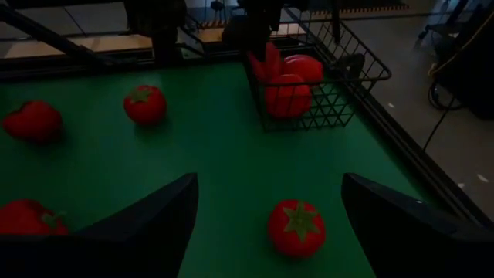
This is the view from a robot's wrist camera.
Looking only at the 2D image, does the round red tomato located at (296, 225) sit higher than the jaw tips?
No.
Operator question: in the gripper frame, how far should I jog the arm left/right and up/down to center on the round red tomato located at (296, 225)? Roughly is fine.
4 centimetres right, 13 centimetres down.
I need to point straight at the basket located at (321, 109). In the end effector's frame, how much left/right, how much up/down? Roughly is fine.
14 centimetres right, 6 centimetres down.
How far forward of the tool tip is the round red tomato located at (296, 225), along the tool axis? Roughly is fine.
About 13 centimetres.
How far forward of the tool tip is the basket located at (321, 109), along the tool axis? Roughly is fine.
About 40 centimetres.
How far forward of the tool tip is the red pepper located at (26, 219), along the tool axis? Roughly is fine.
About 13 centimetres.
